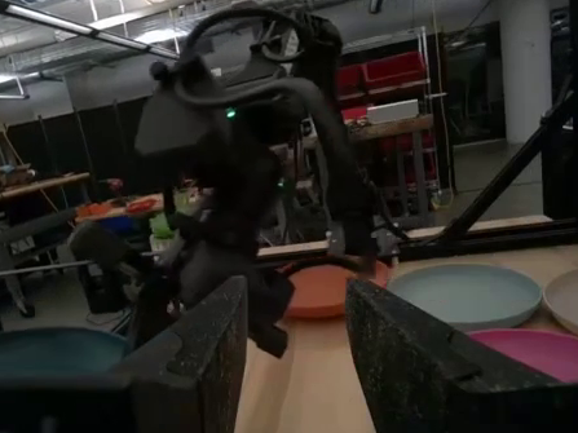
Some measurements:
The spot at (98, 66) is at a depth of 5.0 m.
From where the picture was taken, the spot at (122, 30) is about 4.9 m away.
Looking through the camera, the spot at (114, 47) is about 5.0 m away.
